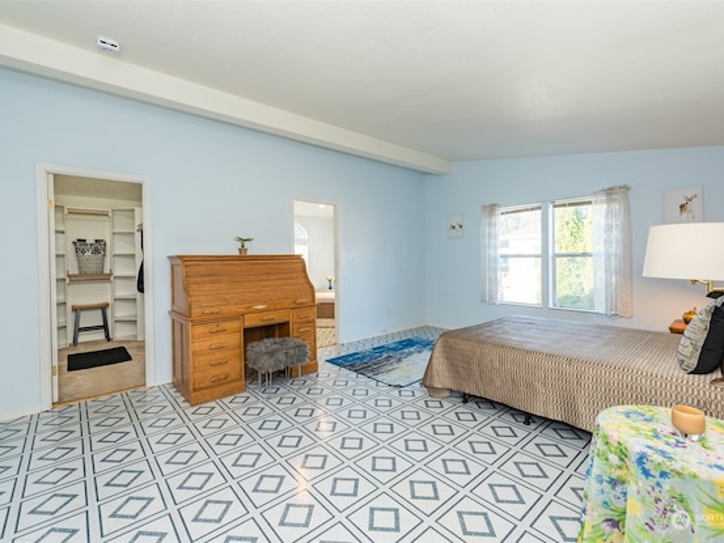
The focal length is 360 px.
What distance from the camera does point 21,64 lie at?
7.95ft

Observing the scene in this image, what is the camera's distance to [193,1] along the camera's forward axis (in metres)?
2.04

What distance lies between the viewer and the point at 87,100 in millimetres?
3030

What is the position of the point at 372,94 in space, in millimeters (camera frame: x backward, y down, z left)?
(-3287, -1594, -88)

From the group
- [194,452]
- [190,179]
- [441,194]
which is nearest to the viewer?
[194,452]

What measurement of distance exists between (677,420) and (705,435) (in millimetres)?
124

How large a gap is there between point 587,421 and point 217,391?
2859 mm

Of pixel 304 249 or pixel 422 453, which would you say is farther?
pixel 304 249

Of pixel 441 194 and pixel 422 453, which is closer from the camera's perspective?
pixel 422 453

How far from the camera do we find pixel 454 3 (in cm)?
203

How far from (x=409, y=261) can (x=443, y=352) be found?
3181mm

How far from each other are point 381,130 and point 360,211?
4.53 ft

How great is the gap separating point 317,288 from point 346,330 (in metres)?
4.44

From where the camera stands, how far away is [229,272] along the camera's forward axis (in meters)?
3.48

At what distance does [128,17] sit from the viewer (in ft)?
7.20

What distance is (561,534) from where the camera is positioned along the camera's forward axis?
1.68 meters

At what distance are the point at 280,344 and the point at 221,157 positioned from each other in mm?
2116

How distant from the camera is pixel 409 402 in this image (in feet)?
10.4

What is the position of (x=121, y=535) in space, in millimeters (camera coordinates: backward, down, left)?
(-1602, 1196, 1091)

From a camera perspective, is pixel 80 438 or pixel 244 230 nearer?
pixel 80 438

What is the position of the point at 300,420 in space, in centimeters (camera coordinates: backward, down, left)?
(-281, 116, 48)

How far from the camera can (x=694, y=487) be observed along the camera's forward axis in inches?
46.9

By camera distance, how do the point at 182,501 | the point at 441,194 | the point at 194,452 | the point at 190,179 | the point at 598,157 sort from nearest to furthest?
the point at 182,501 < the point at 194,452 < the point at 190,179 < the point at 598,157 < the point at 441,194
